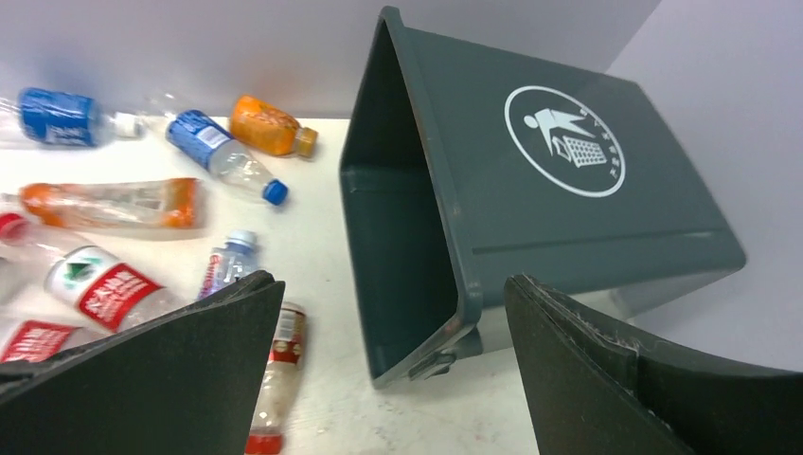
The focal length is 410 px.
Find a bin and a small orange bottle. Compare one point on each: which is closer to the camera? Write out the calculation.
Bin: pixel (517, 170), depth ~ 32.8 cm
Small orange bottle: pixel (263, 127), depth ~ 55.6 cm
Depths: 32.8 < 55.6
Closer to the camera: bin
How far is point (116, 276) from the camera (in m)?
0.415
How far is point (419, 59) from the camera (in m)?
0.357
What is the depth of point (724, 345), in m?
0.512
